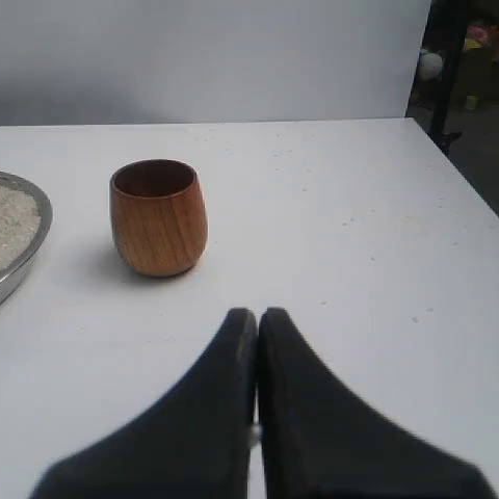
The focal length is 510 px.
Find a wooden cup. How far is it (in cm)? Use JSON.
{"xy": [157, 203], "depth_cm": 37.2}
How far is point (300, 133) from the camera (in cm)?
67.0
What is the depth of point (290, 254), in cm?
44.7
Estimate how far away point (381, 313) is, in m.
0.385
